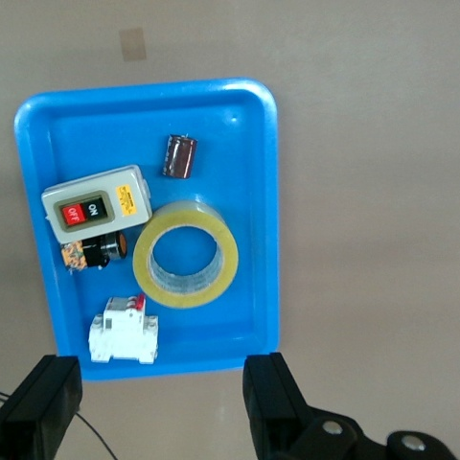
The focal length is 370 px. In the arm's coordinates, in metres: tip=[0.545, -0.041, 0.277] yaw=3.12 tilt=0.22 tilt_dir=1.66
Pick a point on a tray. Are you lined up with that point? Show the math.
Tray: pixel (241, 144)
Where the gripper would land: (169, 228)
Gap right in the picture ≈ 0.080 m
Gap up in the picture ≈ 0.079 m
Picture right, in the arm's axes = (cos(yaw), sin(yaw)) = (cos(3.12), sin(3.12)) = (-1.000, 0.022)
Picture up, in the arm's axes = (-sin(yaw), cos(yaw)) = (-0.022, -1.000)
Move = gap right · picture right + gap up · picture up = 0.080 · (-1.000, 0.022) + 0.079 · (-0.022, -1.000) = (-0.082, -0.077) m
Target = tip + move = (0.545, -0.041) + (-0.082, -0.077) = (0.463, -0.118) m
Distance to move = √((-0.082)² + (-0.077)²) = 0.112 m
Lined up (within 0.02 m)? 0.112 ≥ 0.02, so no
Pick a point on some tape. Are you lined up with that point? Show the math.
Tape: pixel (231, 258)
Where the gripper would land: (169, 228)
Gap right in the picture ≈ 0.064 m
Gap up in the picture ≈ -0.035 m
Picture right, in the arm's axes = (cos(yaw), sin(yaw)) = (cos(3.12), sin(3.12)) = (-1.000, 0.022)
Picture up, in the arm's axes = (-sin(yaw), cos(yaw)) = (-0.022, -1.000)
Move = gap right · picture right + gap up · picture up = 0.064 · (-1.000, 0.022) + (-0.035) · (-0.022, -1.000) = (-0.063, 0.036) m
Target = tip + move = (0.545, -0.041) + (-0.063, 0.036) = (0.482, -0.005) m
Distance to move = √((-0.063)² + 0.036²) = 0.073 m
Lined up (within 0.02 m)? 0.073 ≥ 0.02, so no
